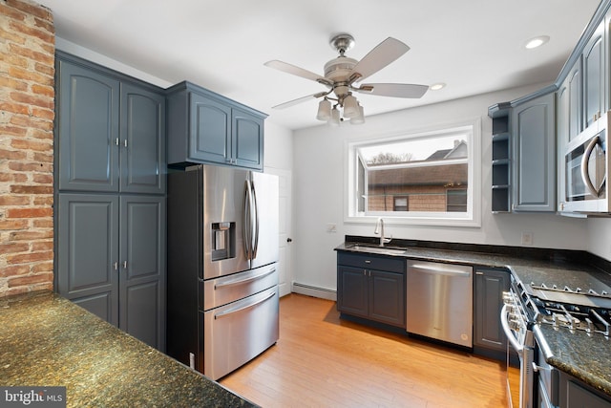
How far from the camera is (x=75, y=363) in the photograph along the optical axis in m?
0.90

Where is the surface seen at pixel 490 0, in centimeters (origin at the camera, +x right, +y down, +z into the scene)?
(107, -118, 164)

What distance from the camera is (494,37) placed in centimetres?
200

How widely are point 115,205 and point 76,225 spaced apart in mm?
269

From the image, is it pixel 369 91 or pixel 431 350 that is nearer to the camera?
pixel 369 91

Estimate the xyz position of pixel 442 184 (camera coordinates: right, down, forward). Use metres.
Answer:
(1.69, -0.24, 3.50)

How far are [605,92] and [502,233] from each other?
1.91 meters

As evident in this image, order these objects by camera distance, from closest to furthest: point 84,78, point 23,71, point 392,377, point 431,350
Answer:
point 23,71, point 84,78, point 392,377, point 431,350

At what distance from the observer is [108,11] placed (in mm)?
1751

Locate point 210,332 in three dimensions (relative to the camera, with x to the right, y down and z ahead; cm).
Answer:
(-74, 100, 221)

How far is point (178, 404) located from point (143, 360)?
11.1 inches

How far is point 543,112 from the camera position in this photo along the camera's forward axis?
7.76 feet

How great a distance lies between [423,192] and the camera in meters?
3.61

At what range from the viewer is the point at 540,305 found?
1529mm

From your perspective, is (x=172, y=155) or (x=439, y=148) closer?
(x=172, y=155)

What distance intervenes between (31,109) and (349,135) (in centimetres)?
323

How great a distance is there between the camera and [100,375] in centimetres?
84

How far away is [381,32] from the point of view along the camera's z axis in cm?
194

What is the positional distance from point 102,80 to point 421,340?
360 centimetres

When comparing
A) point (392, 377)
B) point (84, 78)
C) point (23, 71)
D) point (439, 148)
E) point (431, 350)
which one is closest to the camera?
point (23, 71)

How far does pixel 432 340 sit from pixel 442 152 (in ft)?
7.05

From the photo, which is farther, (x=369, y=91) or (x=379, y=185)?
(x=379, y=185)

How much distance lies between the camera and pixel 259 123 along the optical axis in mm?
3053
